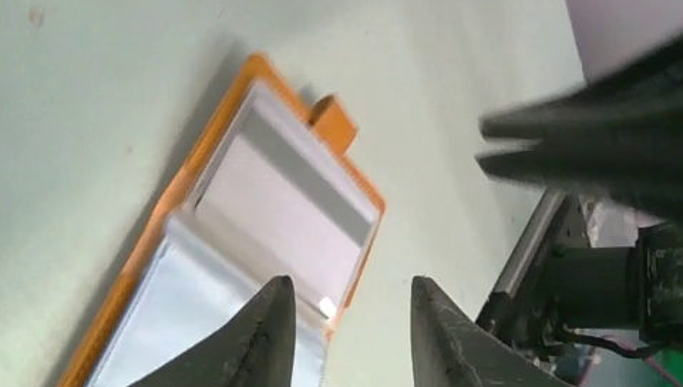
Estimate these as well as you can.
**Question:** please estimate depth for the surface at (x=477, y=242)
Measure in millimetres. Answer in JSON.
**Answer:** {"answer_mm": 397}

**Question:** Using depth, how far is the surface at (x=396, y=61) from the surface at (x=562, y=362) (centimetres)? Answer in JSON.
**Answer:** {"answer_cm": 30.2}

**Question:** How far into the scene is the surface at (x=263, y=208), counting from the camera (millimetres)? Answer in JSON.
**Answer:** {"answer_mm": 235}

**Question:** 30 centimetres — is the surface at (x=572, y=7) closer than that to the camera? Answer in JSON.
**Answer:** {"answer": false}

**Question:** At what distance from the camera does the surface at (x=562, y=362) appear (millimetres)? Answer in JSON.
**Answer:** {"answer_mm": 491}

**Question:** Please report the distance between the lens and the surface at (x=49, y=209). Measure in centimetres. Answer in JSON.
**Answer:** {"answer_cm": 17.9}

